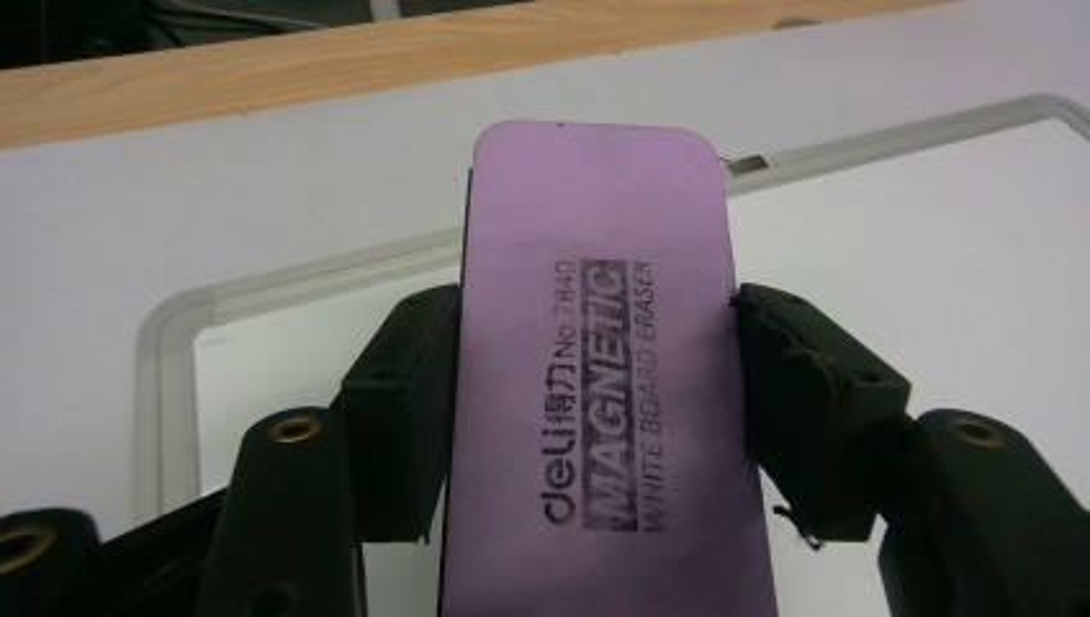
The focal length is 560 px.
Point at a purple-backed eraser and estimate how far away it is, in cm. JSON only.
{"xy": [607, 520], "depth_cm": 7.6}
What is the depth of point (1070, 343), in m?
0.215
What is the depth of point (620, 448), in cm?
8.0
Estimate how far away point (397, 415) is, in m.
0.065
